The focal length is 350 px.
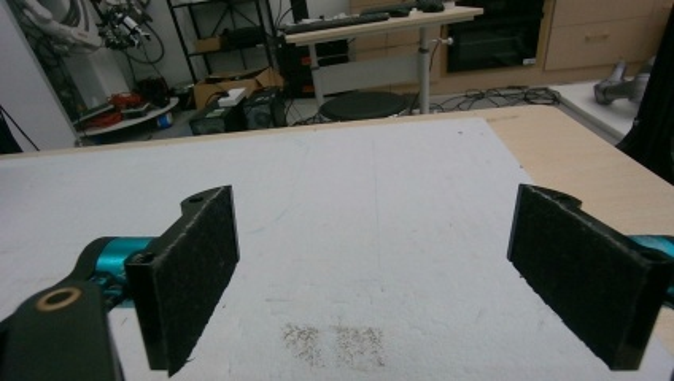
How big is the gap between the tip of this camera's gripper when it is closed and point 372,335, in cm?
8.9

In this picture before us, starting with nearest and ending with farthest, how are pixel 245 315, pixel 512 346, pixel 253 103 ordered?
pixel 512 346 → pixel 245 315 → pixel 253 103

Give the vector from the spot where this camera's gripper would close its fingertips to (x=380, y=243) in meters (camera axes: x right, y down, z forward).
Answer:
(0.020, 0.027, 0.119)

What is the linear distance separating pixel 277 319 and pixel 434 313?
84 millimetres

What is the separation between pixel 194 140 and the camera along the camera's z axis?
0.441 meters

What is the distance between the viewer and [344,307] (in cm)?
19.0

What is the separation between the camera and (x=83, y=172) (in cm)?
40.3

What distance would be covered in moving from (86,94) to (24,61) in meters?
0.767

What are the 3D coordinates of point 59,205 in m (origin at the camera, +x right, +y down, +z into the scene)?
(-0.275, 0.015, 0.339)

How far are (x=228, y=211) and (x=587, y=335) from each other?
3.55 inches

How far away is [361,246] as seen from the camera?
23.1 cm

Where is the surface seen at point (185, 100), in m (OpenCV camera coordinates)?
(-1.315, -0.781, 2.983)

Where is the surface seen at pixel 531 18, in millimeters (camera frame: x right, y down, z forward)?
(1340, -1186, 2351)

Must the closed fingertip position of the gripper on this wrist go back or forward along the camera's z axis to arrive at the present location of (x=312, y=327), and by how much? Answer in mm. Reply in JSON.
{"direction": "forward", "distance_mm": 69}

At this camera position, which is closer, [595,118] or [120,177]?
[120,177]

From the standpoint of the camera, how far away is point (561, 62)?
242.1cm

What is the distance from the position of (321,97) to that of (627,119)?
158.2 cm

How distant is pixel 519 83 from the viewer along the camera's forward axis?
2577 millimetres

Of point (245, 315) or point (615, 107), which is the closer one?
point (245, 315)

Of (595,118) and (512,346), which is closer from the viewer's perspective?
(512,346)

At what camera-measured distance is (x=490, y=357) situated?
0.155 metres

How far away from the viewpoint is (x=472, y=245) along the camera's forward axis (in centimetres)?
21.9

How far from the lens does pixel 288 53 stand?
103.96 inches

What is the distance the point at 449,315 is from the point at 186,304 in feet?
0.471

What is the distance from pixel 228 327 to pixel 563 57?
2.943 m

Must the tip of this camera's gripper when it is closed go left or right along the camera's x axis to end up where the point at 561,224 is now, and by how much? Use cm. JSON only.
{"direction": "right", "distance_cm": 4.4}

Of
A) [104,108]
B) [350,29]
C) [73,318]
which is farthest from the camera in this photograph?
[104,108]
